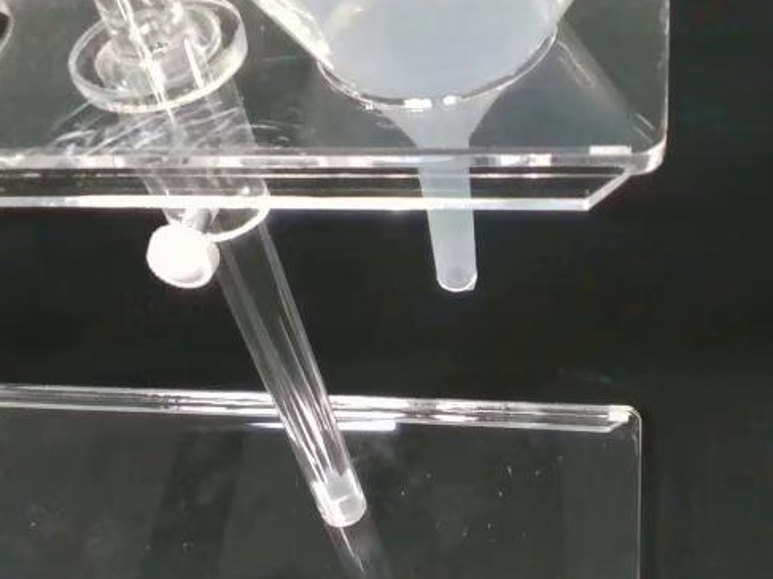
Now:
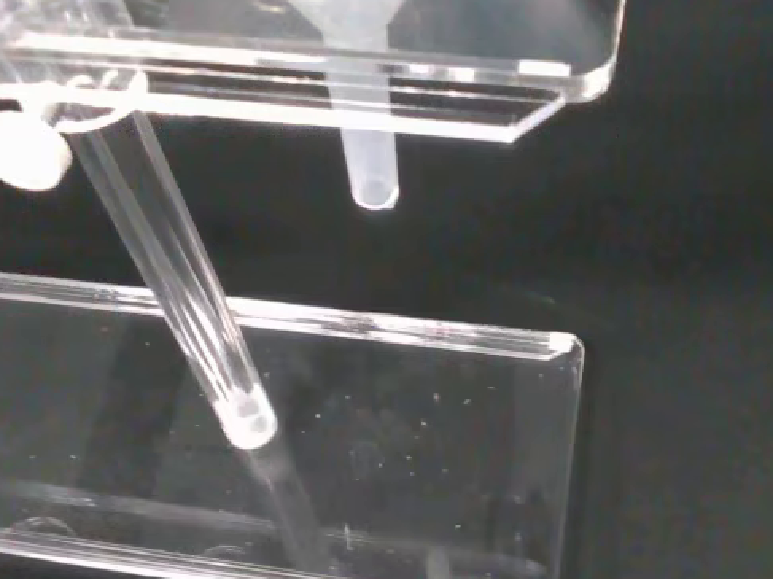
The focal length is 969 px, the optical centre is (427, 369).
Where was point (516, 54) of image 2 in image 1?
[585, 142]
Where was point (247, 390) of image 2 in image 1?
[340, 472]
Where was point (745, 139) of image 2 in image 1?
[770, 222]
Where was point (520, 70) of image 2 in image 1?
[591, 153]
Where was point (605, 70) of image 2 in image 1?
[659, 148]
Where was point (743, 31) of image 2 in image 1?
[758, 129]
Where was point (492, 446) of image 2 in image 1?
[565, 511]
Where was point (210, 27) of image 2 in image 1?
[342, 143]
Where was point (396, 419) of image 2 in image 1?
[474, 492]
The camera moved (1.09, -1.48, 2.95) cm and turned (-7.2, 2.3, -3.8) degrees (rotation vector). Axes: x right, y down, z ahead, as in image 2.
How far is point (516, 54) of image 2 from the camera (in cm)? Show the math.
In image 1: (585, 142)
Lens distortion: small
Corrected for the turn = (585, 142) rotated by (7.2, -2.3, 3.8) degrees = (570, 21)
Disparity in x = 570 - 516 = 54 px
Pixels from centre = 570 - 427 = 143 px
Depth = (focal length · move right - pixels from centre · move ahead) / disparity = (969 · 1.09 - 143 · 2.95) / 54 = (1056.21 - 421.85) / 54 = 634.36 / 54 = 11.7 cm
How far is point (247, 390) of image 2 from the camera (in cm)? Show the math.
In image 1: (340, 472)
Lens distortion: small
Corrected for the turn = (340, 472) rotated by (7.2, -2.3, 3.8) degrees = (299, 343)
Disparity in x = 299 - 247 = 52 px
Pixels from centre = 299 - 427 = -128 px
Depth = (focal length · move right - pixels from centre · move ahead) / disparity = (969 · 1.09 - (-128) · 2.95) / 52 = (1056.21 - (-377.6)) / 52 = 1433.81 / 52 = 27.6 cm
